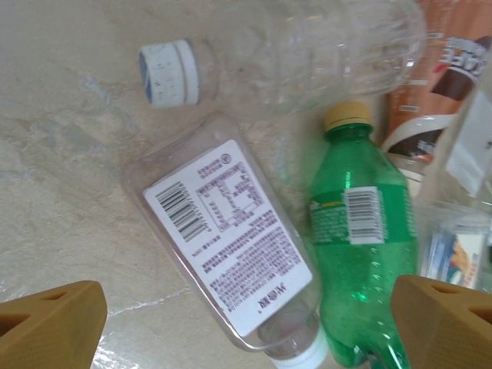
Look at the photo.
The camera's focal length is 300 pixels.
[INFO] fingertip distance (the white-labelled bottle at pixel <231, 246>): 2.4 inches
